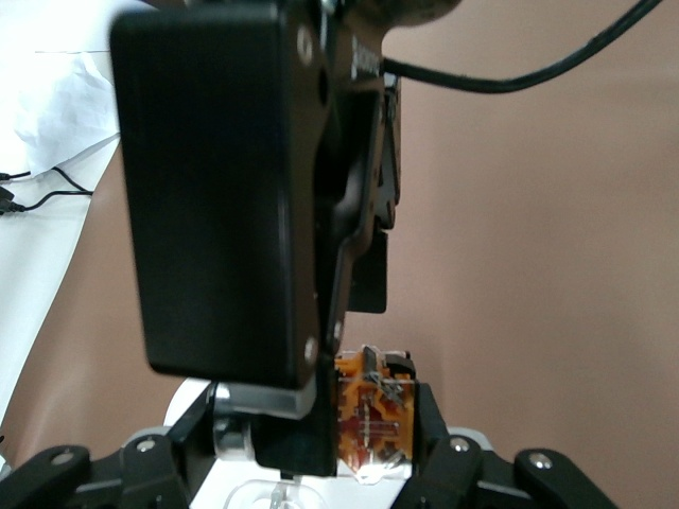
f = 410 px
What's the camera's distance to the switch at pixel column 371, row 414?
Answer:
4.8 in
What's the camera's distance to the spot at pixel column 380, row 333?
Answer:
21.0 in
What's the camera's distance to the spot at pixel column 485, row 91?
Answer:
5.8 in
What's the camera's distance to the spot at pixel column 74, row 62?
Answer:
32.6 in
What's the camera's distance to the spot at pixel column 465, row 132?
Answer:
25.4 in
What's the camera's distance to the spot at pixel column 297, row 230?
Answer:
3.1 in
